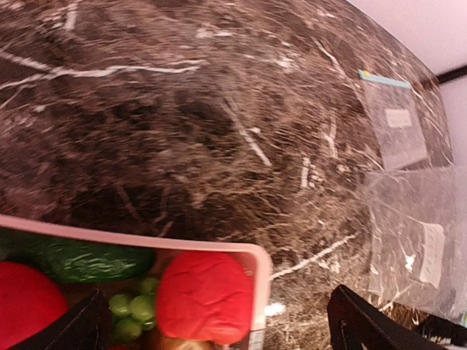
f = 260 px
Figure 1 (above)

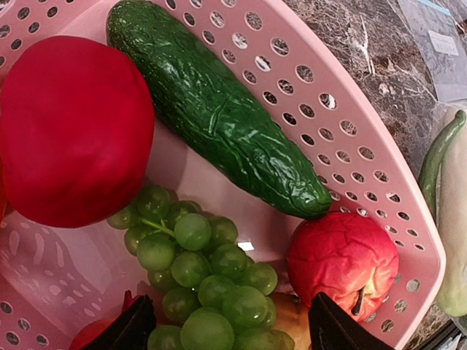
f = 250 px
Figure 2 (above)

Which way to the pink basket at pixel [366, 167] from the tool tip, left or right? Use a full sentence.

The side of the gripper that the pink basket at pixel [366, 167] is on is the right.

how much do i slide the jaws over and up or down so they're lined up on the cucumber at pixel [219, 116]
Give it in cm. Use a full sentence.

Relative to where the gripper currently aims, the cucumber at pixel [219, 116] lies 0.6 centimetres left and 6.6 centimetres up.

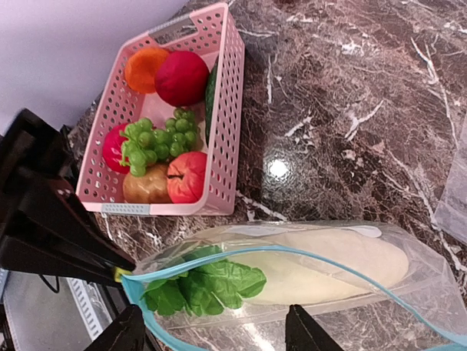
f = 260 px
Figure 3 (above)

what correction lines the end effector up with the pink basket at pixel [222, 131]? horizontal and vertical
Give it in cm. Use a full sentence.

To aim the arm at the pink basket at pixel [222, 131], jog it 0.7 centimetres right and 2.0 centimetres up.

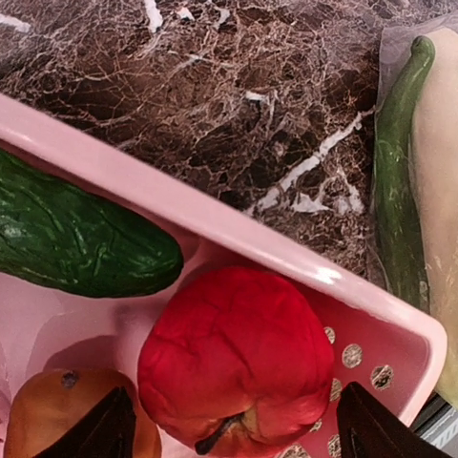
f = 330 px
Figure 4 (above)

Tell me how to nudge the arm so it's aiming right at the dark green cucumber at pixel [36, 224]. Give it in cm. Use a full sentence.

For a straight-on approach to the dark green cucumber at pixel [36, 224], shift the end effector 5.7 centimetres left and 5.5 centimetres up.

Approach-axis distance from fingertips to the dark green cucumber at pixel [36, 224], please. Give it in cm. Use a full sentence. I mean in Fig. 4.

The fingertips would draw level with the dark green cucumber at pixel [36, 224] after a forward move of 1.2 centimetres.

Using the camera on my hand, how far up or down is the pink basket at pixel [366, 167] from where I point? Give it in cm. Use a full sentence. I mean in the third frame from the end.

For the arm to point straight at the pink basket at pixel [366, 167], its up/down shift in the gripper's own frame is 4.7 centimetres up.

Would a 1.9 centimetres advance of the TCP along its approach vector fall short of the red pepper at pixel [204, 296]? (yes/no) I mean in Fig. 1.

Yes

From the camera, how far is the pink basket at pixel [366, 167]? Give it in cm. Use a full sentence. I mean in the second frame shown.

The pink basket at pixel [366, 167] has a depth from the camera of 10.6 centimetres.

